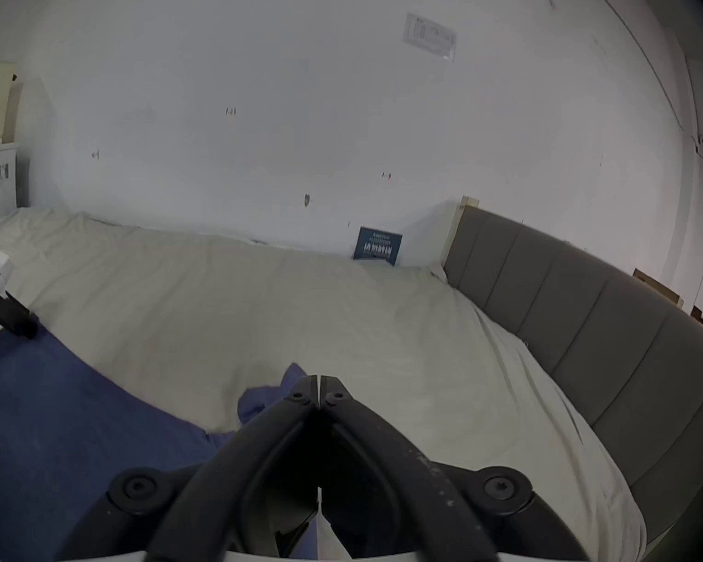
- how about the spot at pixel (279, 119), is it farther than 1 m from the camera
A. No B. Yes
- A
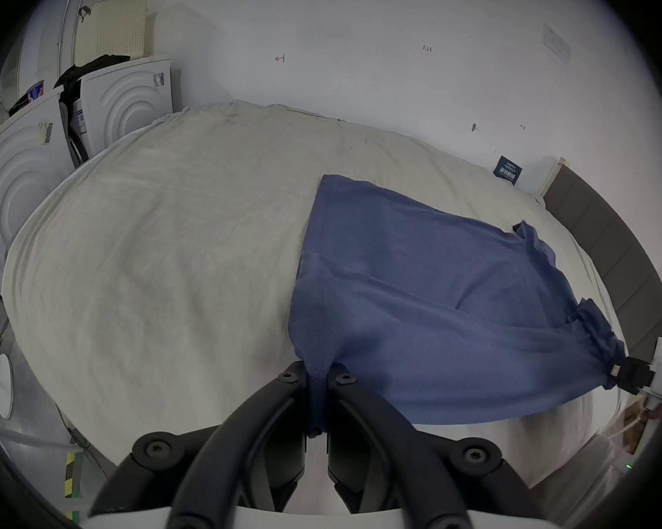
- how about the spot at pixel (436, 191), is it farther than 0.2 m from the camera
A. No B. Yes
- B
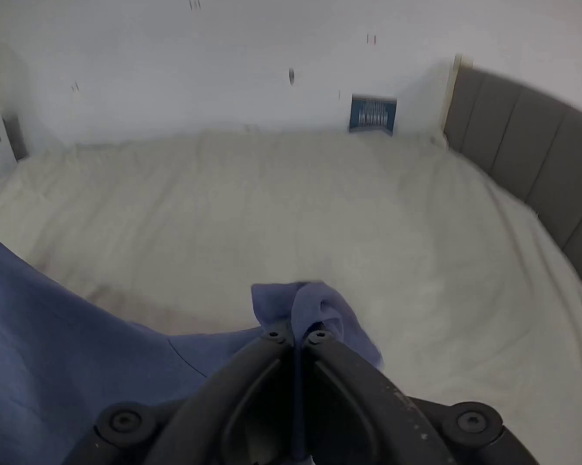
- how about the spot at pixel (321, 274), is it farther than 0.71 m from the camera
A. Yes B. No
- B
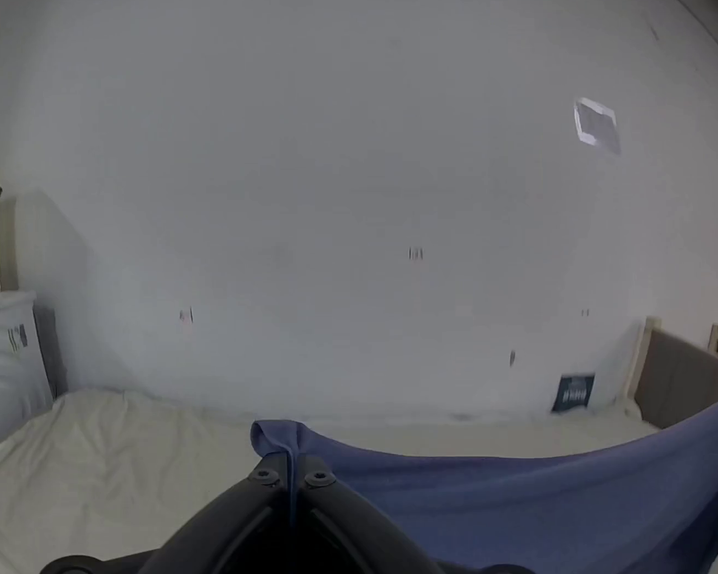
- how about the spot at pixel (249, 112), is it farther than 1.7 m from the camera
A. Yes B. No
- B
